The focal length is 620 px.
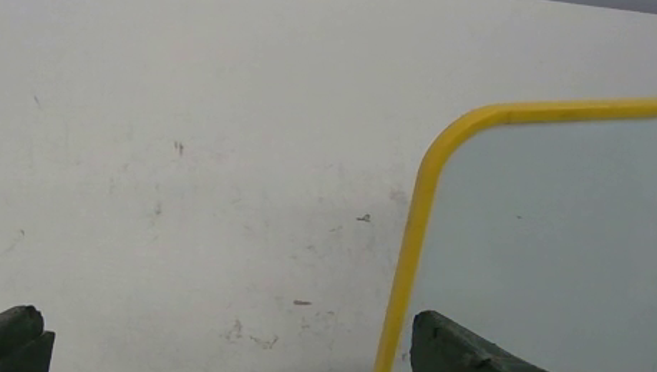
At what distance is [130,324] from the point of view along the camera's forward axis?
394mm

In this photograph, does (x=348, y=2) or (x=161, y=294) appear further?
(x=348, y=2)

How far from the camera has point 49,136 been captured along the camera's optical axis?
0.453m

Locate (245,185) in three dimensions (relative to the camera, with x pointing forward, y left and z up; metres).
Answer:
(0.480, 0.065, 0.000)

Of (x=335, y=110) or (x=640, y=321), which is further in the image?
(x=335, y=110)

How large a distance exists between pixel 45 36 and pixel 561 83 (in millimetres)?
484

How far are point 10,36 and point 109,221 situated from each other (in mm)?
191

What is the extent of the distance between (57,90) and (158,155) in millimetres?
98

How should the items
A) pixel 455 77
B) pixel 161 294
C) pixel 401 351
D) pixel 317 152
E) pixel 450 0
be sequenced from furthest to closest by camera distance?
1. pixel 450 0
2. pixel 455 77
3. pixel 317 152
4. pixel 161 294
5. pixel 401 351

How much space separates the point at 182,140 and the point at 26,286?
16.5 cm

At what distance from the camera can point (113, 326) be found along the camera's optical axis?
1.279ft

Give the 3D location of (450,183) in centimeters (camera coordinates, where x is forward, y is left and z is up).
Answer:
(22.5, -4.2, 0.0)

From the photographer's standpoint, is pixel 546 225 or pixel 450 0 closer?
pixel 546 225

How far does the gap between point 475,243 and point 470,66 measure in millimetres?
414

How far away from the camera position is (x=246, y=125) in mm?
512

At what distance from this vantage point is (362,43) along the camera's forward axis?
1.978 feet

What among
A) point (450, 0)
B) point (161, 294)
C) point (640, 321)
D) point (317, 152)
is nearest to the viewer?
point (640, 321)

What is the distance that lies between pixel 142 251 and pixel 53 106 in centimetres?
14.3

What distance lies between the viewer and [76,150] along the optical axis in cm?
45.3

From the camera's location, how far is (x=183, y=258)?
431 mm

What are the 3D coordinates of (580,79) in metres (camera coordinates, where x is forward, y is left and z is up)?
(0.663, -0.246, 0.103)

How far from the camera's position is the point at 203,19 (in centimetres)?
56.3

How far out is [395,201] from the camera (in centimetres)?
51.3
